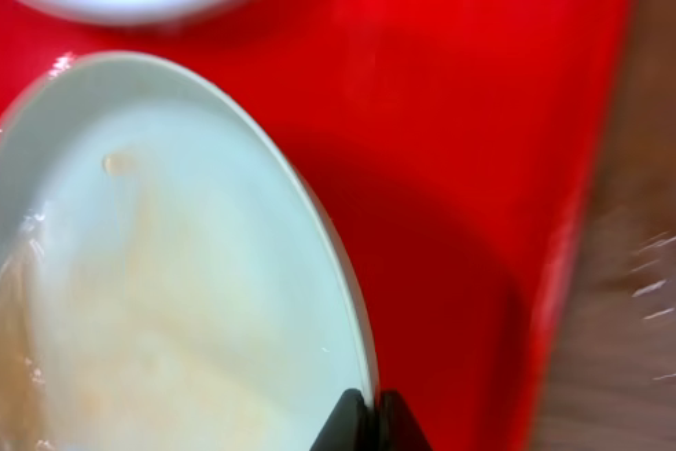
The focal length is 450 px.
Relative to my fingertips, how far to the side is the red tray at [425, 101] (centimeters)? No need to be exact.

right by 2

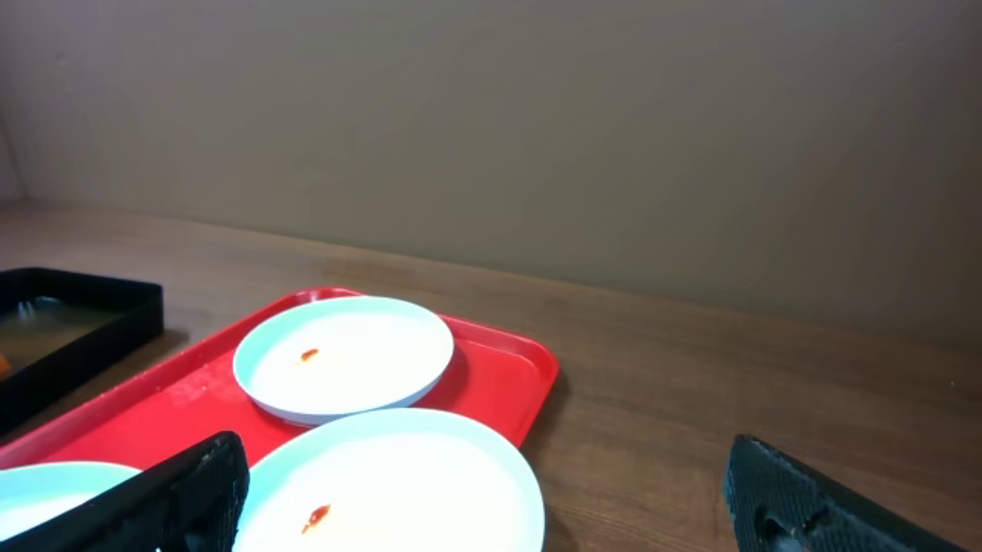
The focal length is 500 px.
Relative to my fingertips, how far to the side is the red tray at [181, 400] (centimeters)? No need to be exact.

left by 24

